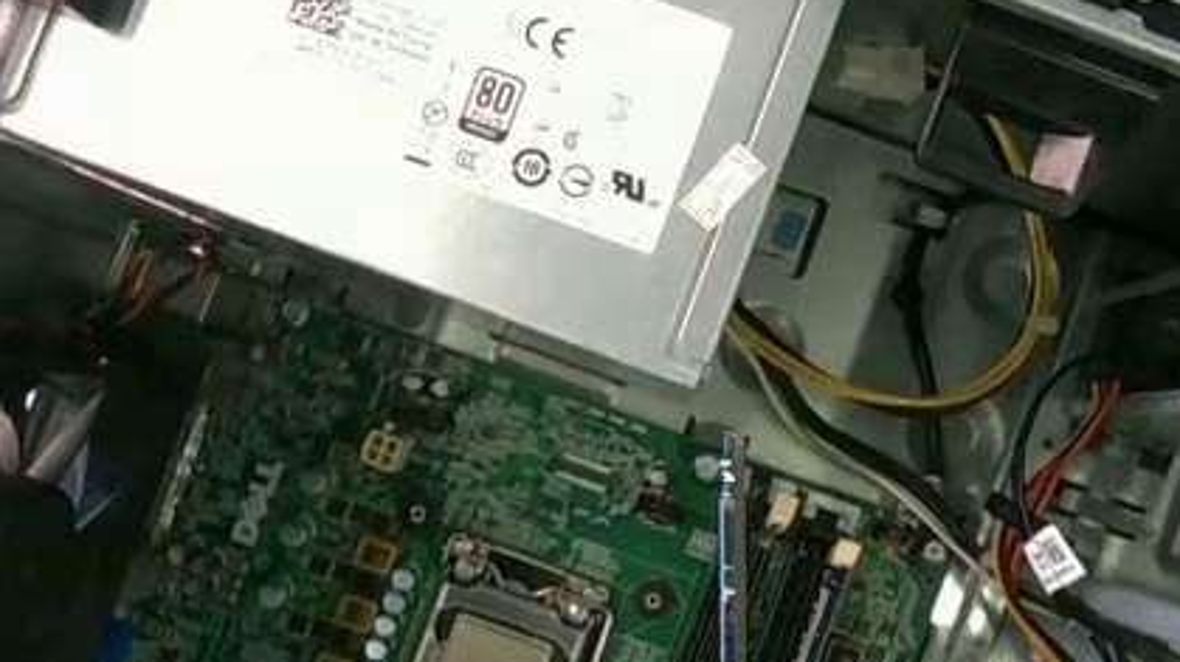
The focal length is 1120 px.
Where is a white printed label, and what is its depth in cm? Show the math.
Position in the image: (550, 91)
Opposite edges: (284, 2), (694, 144)
Size in pixels = sqrt((694 - 284)^2 + (144 - 2)^2) = 434 px
Actual size ≈ 7.6 cm
Depth = focal length * actual size / size in pixels = 1120 * 7.6 / 434 = 19.6 cm
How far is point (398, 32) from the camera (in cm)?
19.4
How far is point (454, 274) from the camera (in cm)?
19.4
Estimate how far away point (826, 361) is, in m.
0.345
